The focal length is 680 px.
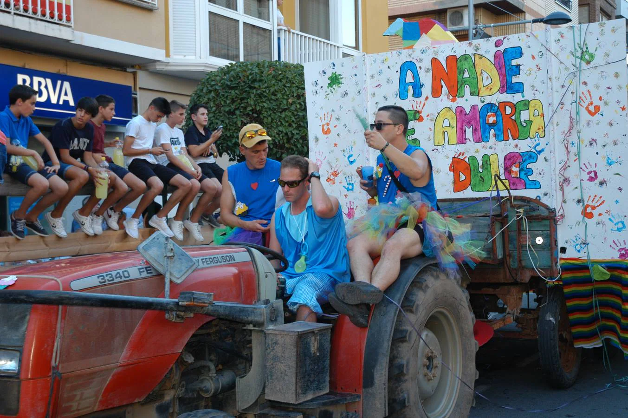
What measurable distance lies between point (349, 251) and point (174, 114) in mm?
4813

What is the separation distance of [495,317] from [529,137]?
1.58 m

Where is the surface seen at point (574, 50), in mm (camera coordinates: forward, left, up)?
(5625, -2155, 1305)

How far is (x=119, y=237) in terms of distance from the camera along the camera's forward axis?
725 cm

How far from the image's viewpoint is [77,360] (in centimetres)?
275

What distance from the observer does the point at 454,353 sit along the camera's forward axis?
438cm

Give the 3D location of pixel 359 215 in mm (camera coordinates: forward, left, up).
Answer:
(6699, -447, -62)

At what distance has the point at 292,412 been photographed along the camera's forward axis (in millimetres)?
3328

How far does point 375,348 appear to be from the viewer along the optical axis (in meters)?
3.60

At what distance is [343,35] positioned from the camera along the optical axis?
18.1 metres

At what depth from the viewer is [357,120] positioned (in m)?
6.84

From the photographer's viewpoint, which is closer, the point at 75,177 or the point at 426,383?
the point at 426,383

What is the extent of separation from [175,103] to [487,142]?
4025 millimetres

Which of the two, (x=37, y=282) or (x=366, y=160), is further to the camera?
(x=366, y=160)

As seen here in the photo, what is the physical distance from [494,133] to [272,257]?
9.45ft

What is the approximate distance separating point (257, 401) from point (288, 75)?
752 centimetres

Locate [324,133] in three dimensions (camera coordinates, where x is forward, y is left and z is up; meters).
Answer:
(7.06, -0.11, 0.78)

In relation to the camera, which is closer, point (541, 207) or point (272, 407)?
point (272, 407)

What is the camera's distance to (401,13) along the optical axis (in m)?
26.2

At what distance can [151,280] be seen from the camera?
10.2 ft

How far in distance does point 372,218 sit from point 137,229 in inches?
154

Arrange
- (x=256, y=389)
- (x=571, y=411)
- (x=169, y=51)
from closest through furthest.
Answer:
1. (x=256, y=389)
2. (x=571, y=411)
3. (x=169, y=51)

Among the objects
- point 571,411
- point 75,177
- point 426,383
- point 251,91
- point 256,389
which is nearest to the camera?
point 256,389
